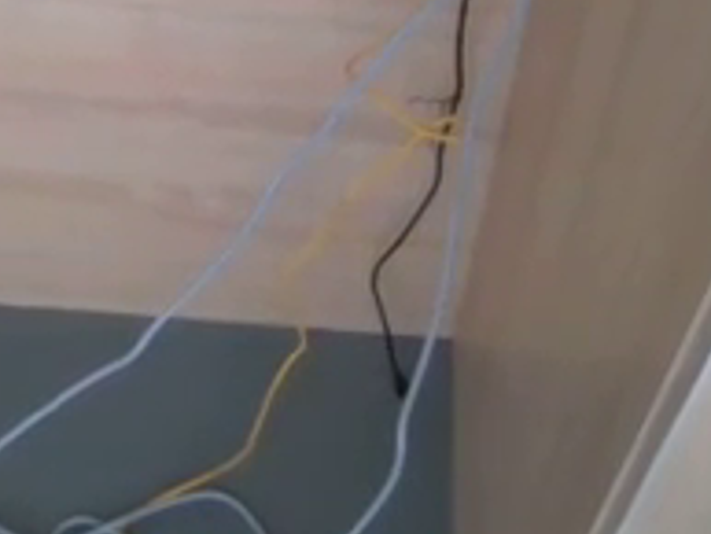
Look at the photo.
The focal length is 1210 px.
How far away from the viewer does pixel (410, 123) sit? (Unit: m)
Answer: 1.044 m or so.
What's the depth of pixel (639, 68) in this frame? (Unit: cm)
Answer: Pixel (639, 68) sits about 59.6 cm away.
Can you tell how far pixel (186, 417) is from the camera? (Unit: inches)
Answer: It's about 47.3 in away.
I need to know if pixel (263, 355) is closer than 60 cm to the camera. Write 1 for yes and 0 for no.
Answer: 0
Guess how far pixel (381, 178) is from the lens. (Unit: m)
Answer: Maybe 1.101 m.
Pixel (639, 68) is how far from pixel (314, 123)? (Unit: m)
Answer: About 0.491 m.
